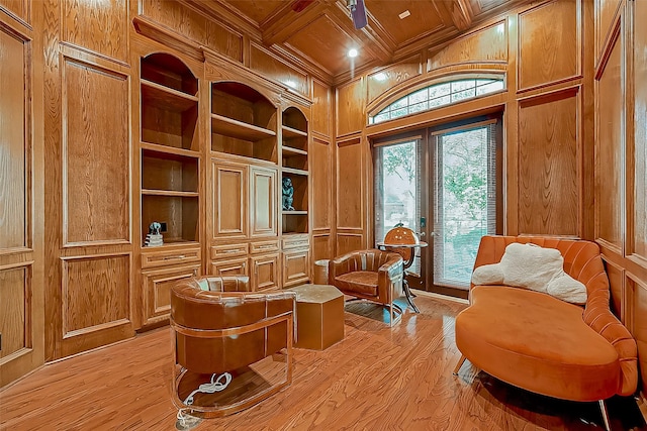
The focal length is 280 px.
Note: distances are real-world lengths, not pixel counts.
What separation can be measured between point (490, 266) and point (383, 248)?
1340 millimetres

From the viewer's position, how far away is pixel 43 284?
231 centimetres

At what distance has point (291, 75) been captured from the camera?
4516 mm

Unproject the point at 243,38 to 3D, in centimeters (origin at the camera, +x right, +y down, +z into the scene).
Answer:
(-108, -237, 380)

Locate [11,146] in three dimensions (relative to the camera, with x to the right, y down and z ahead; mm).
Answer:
(-2303, -508, 2098)

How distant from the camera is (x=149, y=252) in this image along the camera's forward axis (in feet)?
9.46

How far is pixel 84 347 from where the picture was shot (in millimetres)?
2500

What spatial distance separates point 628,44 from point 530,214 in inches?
71.9

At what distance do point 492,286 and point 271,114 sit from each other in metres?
3.54

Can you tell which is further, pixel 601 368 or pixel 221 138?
pixel 221 138

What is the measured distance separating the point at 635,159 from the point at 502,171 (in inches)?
71.7

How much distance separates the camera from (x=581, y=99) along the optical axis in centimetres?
291

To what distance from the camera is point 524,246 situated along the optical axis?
2.75m

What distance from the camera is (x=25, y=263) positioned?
216cm

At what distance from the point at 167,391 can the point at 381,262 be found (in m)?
2.54

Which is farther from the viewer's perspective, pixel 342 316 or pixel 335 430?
pixel 342 316

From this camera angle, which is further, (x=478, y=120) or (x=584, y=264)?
(x=478, y=120)

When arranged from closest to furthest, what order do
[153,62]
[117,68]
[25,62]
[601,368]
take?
[601,368] < [25,62] < [117,68] < [153,62]

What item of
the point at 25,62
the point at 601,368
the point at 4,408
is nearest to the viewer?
the point at 601,368

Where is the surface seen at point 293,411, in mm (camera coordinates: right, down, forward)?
(-183, 1206, 1747)

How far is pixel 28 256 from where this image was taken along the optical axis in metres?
2.19

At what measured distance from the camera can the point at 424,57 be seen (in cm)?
408

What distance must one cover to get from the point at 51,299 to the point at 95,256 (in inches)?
17.0
